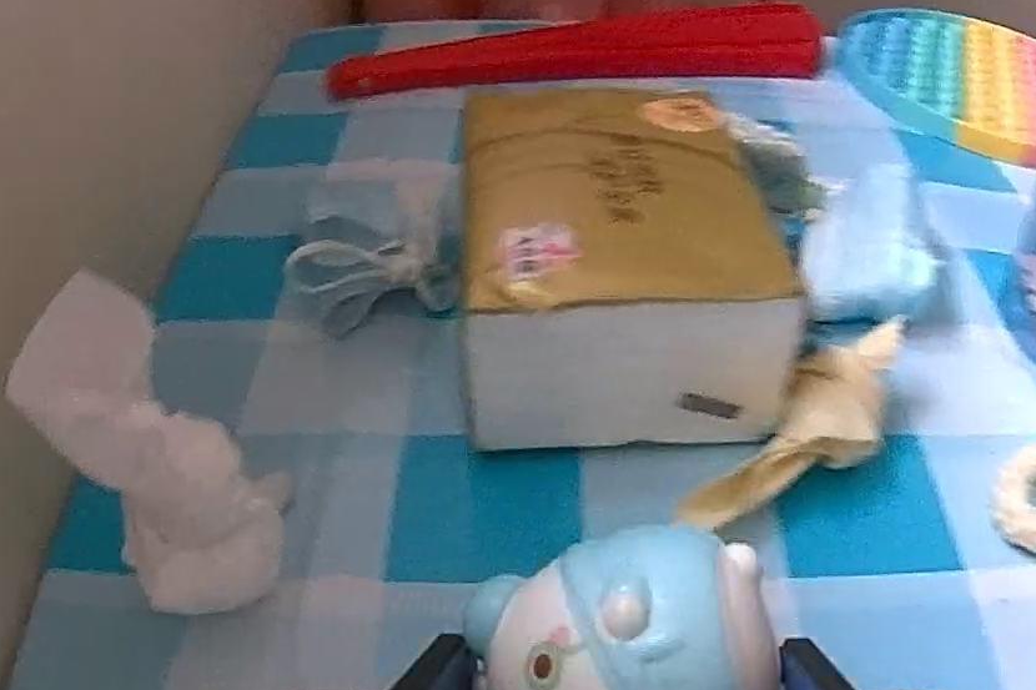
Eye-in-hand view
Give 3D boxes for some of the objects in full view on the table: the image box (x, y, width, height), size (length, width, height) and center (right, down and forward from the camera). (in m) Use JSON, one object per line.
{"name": "crumpled white tissue", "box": [5, 270, 287, 344], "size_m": [0.064, 0.041, 0.078], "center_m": [-0.093, 0.032, 0.228]}

